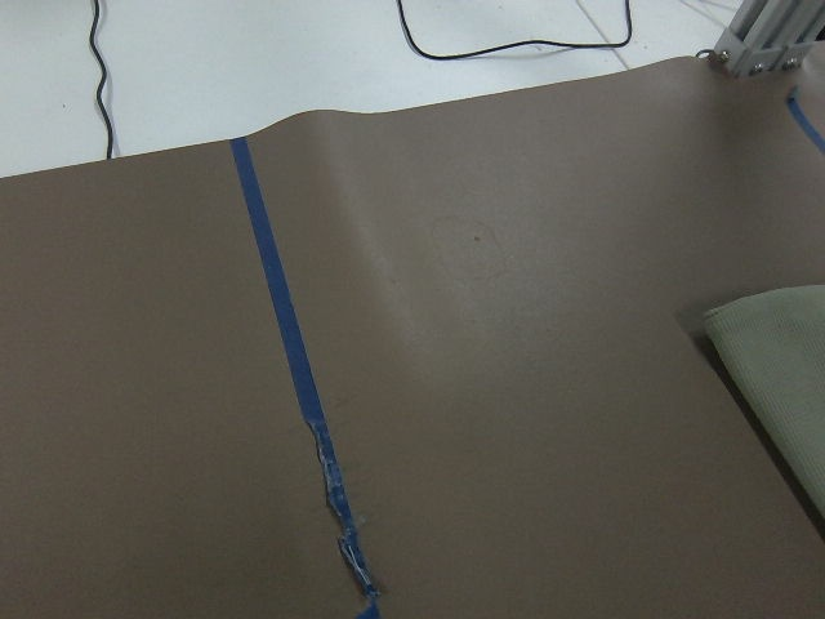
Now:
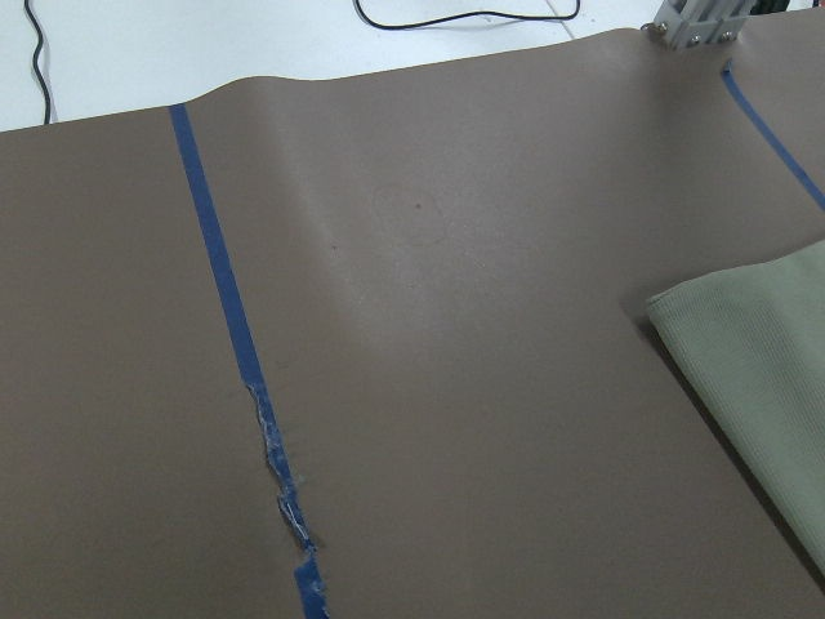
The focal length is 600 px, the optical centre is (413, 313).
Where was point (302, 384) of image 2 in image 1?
[362, 421]
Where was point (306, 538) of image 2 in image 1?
[367, 583]
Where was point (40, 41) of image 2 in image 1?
[104, 75]
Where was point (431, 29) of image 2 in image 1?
[481, 58]
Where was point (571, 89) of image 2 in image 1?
[630, 119]
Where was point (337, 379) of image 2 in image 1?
[397, 417]
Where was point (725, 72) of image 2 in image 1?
[790, 100]
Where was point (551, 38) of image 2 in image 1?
[603, 66]
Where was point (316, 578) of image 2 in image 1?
out of view
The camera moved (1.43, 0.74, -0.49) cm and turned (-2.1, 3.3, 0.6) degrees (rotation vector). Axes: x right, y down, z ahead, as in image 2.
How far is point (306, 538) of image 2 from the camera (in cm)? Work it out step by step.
Match in image 1: (367, 583)
Lens distortion: small
Corrected for the turn = (367, 583) rotated by (2.1, -3.3, -0.6) degrees = (336, 559)
Parallax in x = 336 − 306 = 30 px
Pixels from centre = 336 − 413 = -77 px
Depth = (focal length × move right − pixels from centre × move ahead) / parallax = (600 × 1.43 − (-77) × (-0.49)) / 30 = (858 − 37.73) / 30 = 820.27 / 30 = 27.3 cm
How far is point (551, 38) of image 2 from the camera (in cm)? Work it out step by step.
Match in image 1: (603, 66)
Lens distortion: small
Corrected for the turn = (603, 66) rotated by (2.1, -3.3, -0.6) degrees = (566, 42)
Parallax in x = 566 − 551 = 15 px
Pixels from centre = 566 − 413 = 153 px
Depth = (focal length × move right − pixels from centre × move ahead) / parallax = (600 × 1.43 − 153 × (-0.49)) / 15 = (858 − (-74.97)) / 15 = 932.97 / 15 = 62.2 cm
